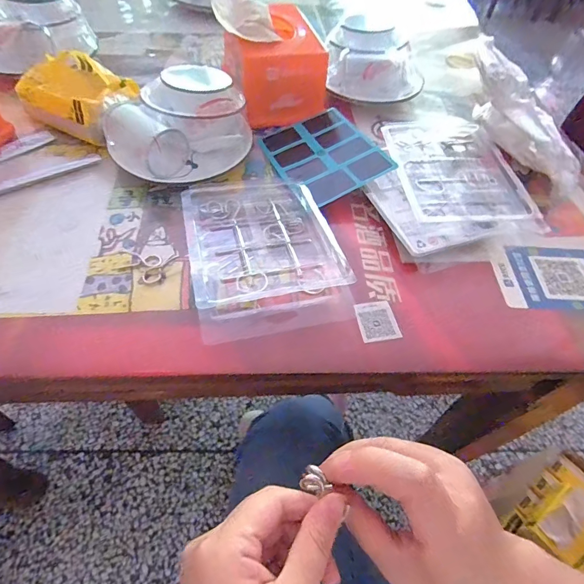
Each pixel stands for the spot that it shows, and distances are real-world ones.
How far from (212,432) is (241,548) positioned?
33.01 inches

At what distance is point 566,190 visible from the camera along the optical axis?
0.430 m

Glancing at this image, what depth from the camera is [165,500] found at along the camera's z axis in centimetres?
89.7

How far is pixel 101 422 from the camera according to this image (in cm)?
97.0

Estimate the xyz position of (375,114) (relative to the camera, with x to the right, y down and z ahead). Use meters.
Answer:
(0.115, -0.244, 0.535)

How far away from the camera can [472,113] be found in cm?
51.7

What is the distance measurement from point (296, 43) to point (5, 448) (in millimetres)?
1050

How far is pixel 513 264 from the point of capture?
0.401 meters

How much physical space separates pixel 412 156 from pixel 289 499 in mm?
377

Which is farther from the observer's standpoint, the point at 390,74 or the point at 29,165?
the point at 390,74

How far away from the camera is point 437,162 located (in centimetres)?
43.9

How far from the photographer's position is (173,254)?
0.371 metres

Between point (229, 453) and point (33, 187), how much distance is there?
2.473 feet

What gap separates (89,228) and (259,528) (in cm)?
31.7

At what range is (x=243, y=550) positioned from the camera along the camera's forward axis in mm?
192

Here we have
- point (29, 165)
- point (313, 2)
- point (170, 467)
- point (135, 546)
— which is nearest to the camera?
point (29, 165)

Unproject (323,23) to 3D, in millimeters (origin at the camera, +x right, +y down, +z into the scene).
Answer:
(56, -476, 692)

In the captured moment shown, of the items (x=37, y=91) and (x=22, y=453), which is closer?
(x=37, y=91)

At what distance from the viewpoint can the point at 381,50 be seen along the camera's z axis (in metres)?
0.522

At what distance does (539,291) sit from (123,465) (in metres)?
0.938

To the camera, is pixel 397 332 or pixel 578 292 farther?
pixel 578 292

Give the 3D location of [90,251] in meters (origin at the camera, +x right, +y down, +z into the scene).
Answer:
(-0.190, -0.038, 0.368)

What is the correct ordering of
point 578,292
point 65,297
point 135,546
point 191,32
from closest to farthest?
point 65,297, point 578,292, point 191,32, point 135,546
